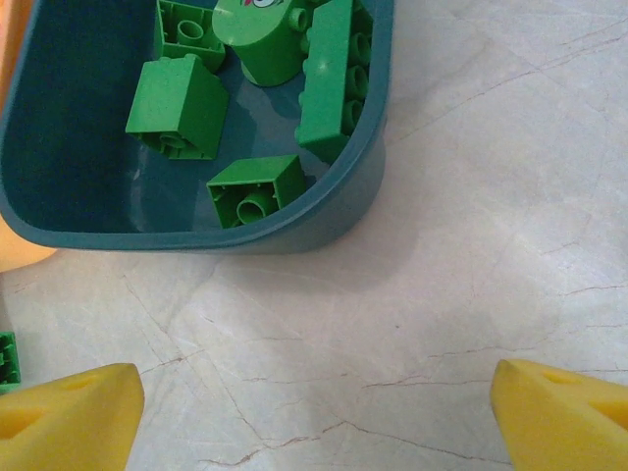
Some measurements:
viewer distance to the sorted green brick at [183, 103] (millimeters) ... 173
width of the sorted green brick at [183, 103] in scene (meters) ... 0.043
